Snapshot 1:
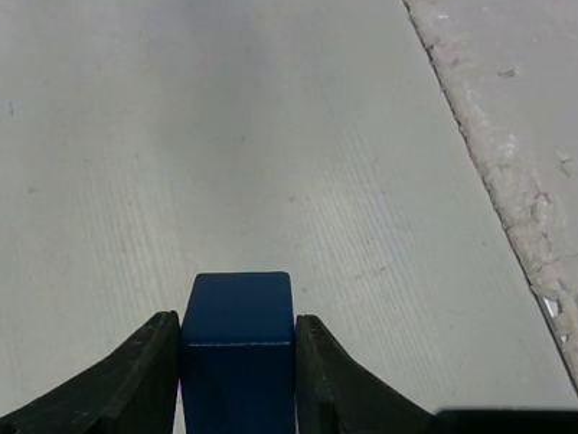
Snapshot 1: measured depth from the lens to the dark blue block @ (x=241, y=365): 13.8 cm
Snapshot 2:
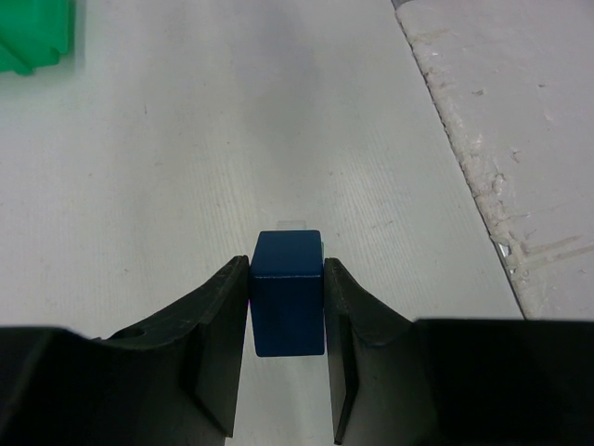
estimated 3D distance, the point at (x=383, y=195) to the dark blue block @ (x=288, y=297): 19.9 cm
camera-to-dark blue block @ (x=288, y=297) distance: 14.1 cm
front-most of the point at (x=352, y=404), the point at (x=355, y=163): the point at (x=352, y=404)
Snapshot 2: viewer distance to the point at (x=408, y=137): 33.3 cm
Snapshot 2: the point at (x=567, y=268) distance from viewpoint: 28.8 cm
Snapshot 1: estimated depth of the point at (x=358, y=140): 35.6 cm
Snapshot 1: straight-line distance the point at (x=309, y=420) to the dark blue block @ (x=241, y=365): 4.2 cm
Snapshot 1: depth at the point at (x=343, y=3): 39.7 cm
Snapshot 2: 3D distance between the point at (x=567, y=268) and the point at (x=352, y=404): 30.8 cm
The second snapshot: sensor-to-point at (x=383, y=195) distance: 31.7 cm
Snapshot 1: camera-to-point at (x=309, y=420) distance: 10.0 cm
